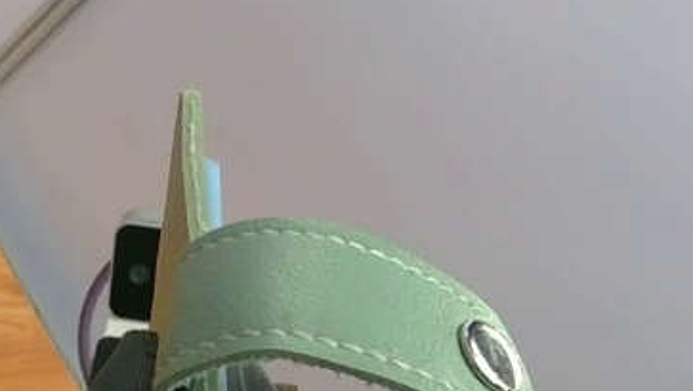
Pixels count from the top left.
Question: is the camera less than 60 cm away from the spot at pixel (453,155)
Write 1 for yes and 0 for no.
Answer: 0

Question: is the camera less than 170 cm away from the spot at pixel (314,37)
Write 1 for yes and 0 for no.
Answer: 1

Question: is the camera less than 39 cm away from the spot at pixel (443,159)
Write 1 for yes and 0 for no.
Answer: 0

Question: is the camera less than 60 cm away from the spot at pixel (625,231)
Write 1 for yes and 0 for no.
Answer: 0

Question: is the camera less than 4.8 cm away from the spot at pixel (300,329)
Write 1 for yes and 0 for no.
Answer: 0

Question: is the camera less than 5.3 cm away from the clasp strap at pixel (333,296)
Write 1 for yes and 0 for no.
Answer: 0

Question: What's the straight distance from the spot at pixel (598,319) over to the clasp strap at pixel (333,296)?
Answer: Measured point to point, the spot at pixel (598,319) and the clasp strap at pixel (333,296) are 81.2 cm apart.

